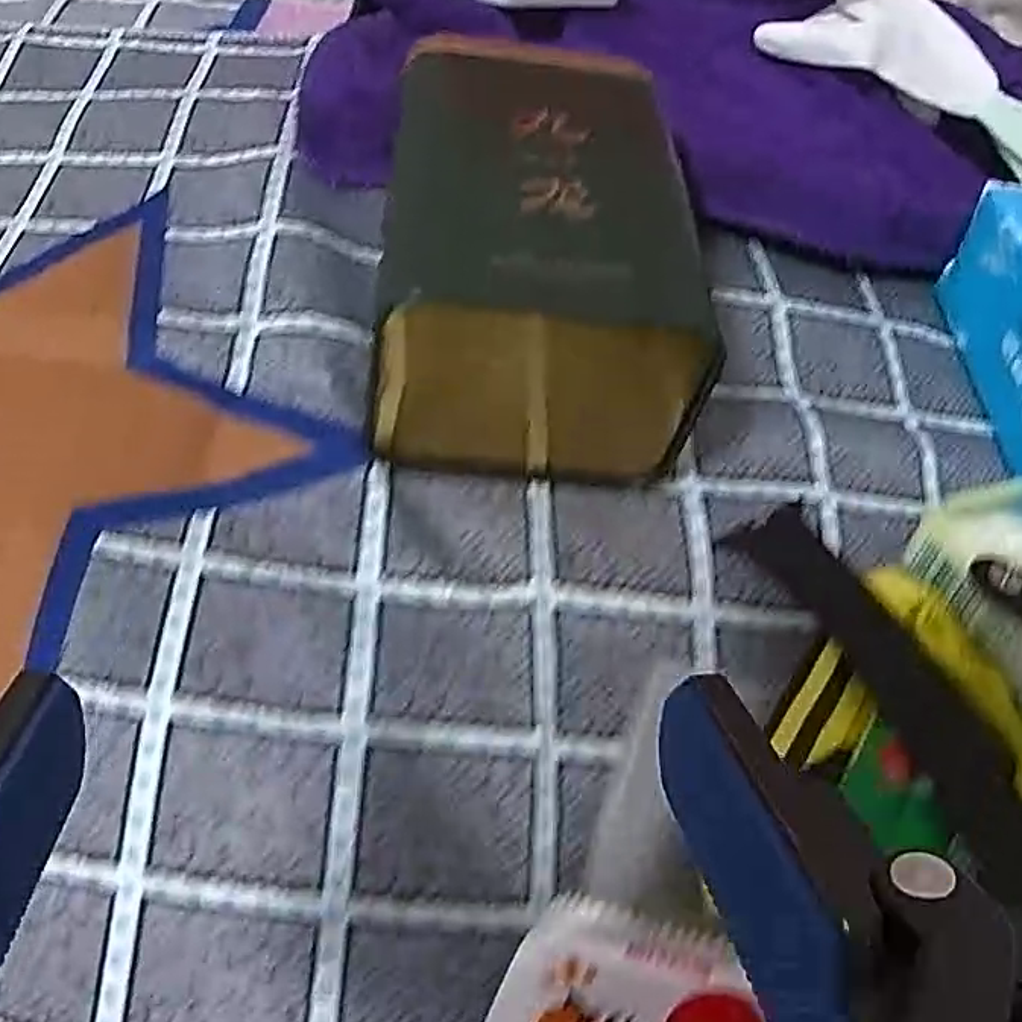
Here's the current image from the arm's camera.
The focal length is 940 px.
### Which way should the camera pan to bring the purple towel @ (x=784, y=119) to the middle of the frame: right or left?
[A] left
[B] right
[B]

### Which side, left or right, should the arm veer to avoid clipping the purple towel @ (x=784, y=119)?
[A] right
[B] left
[B]

